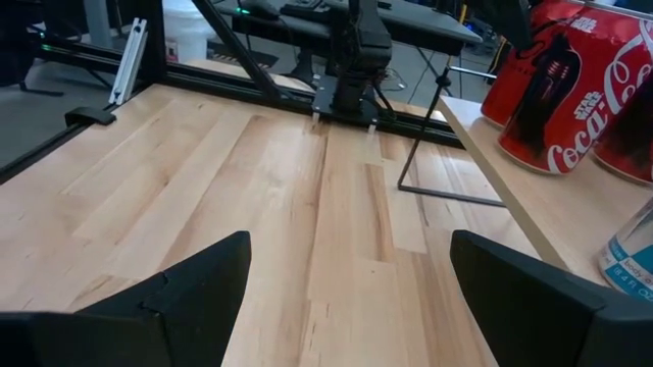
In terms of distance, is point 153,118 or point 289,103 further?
point 289,103

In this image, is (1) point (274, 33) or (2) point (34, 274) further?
(1) point (274, 33)

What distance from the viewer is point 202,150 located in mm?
466

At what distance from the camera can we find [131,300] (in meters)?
0.06

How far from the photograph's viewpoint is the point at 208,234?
0.34 meters

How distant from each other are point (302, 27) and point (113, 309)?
3.360ft

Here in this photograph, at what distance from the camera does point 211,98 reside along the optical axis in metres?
0.60

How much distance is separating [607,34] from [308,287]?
301mm

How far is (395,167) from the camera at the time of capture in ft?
1.75

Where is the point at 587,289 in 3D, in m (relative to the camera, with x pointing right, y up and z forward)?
(0.053, -0.021, 0.066)

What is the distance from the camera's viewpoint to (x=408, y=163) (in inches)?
18.56

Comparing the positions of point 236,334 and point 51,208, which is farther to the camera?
point 51,208

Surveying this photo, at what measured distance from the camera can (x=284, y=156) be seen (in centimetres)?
49.6

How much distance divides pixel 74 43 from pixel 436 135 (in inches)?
27.80

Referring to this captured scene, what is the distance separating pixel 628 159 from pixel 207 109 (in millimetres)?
558

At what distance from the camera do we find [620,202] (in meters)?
0.27

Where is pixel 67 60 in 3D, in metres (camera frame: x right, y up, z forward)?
(-0.465, 0.227, 0.596)
